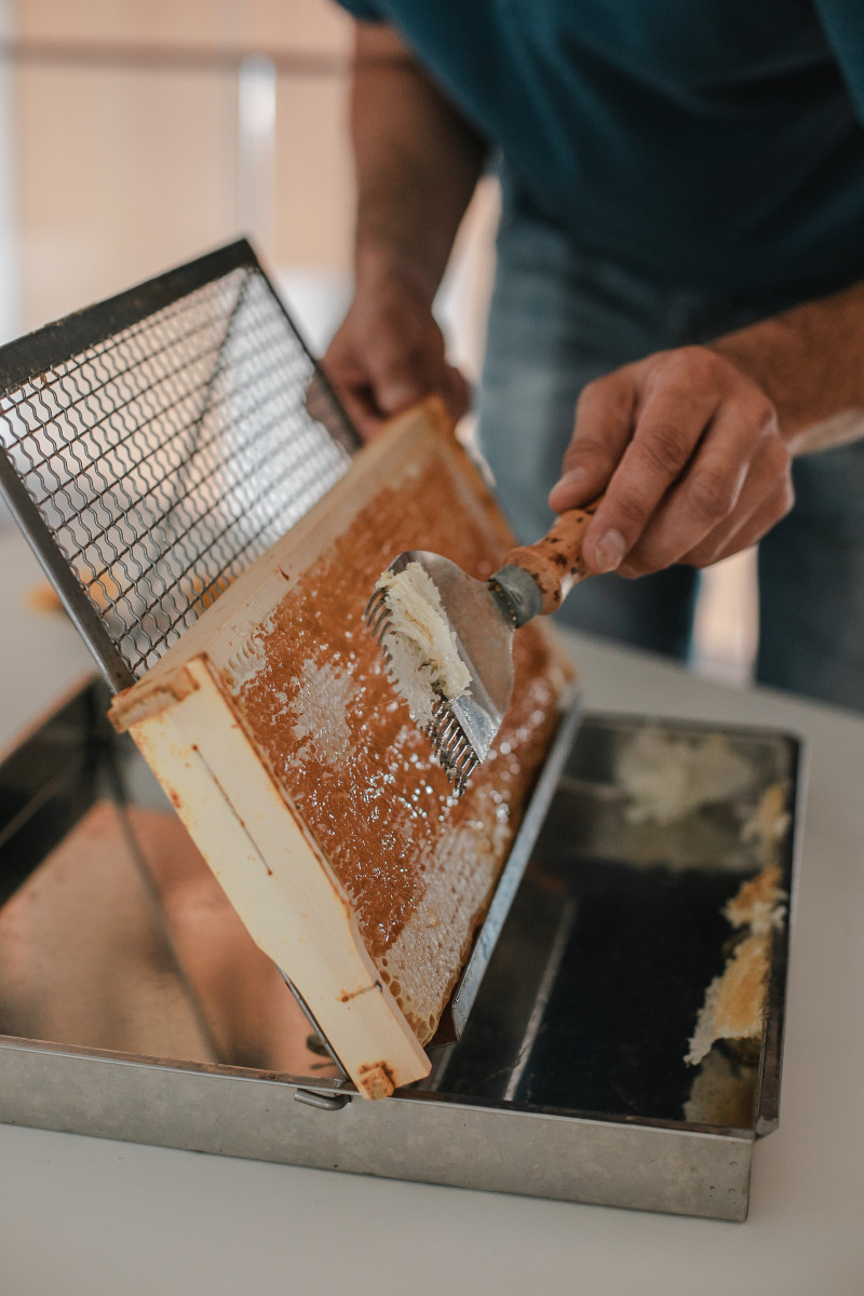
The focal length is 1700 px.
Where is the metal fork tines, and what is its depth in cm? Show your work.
Location: (443, 709)
Edges: (370, 597), (467, 784)
Size in the image = √((467 - 370)² + (784 - 597)²) = 211 px
Real size ≈ 8.1 cm
Depth = focal length · real size / size in the image = 1700 · 8.1 / 211 = 65.3 cm
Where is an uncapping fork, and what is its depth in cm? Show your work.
Location: (468, 634)
Edges: (416, 719), (599, 497)
Size in the image = √((599 - 416)² + (719 - 497)²) = 288 px
Real size ≈ 11.3 cm
Depth = focal length · real size / size in the image = 1700 · 11.3 / 288 = 66.7 cm
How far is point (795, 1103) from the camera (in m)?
0.676
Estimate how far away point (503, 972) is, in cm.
73.6
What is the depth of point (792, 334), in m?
0.826
